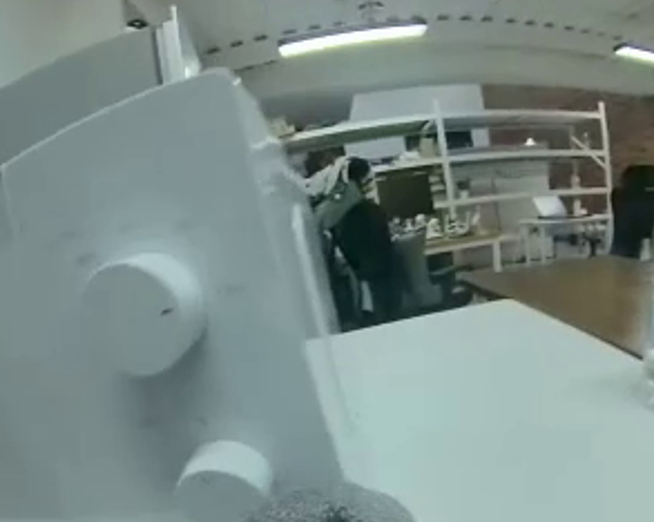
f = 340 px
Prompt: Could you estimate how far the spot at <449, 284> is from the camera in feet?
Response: 5.5

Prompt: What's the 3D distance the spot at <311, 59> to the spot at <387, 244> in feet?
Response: 10.4

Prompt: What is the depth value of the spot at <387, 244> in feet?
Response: 5.2

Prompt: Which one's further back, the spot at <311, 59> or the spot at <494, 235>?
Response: spot at <311, 59>

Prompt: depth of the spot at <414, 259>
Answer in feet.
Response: 5.3

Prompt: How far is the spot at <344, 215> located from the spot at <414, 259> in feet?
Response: 1.3

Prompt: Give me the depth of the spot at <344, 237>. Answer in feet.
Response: 5.5

